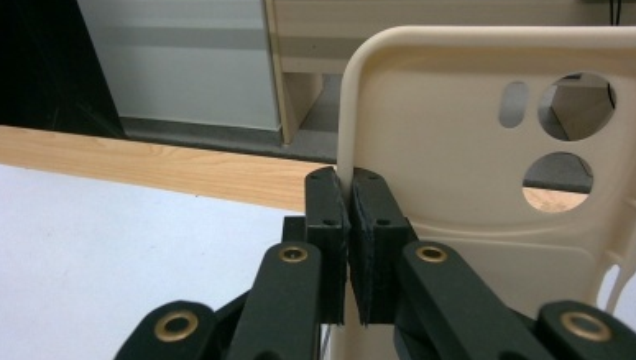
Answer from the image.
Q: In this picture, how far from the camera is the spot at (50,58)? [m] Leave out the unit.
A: 1.175
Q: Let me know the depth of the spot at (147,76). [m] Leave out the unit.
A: 1.514
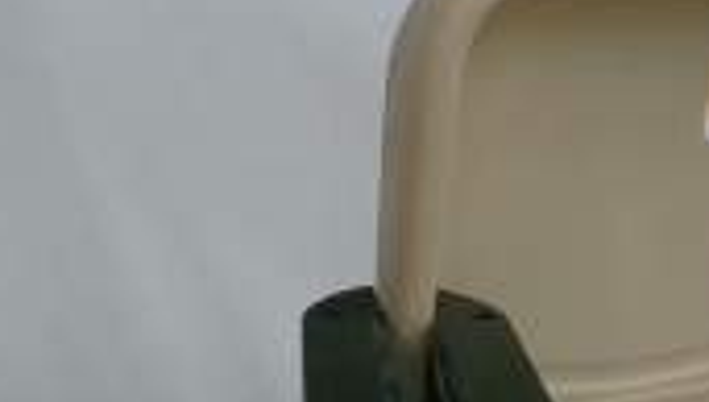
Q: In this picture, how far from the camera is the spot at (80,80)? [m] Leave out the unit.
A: 0.261
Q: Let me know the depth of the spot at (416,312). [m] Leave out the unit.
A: 0.100
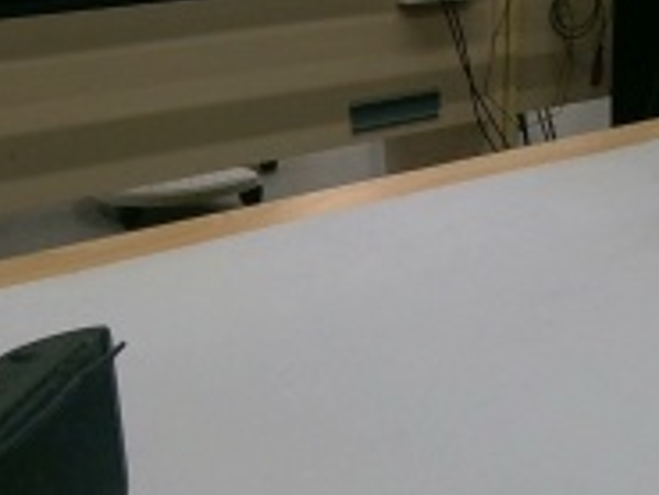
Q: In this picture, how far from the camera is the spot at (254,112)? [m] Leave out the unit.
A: 1.547
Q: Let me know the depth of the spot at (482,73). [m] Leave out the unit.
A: 1.683
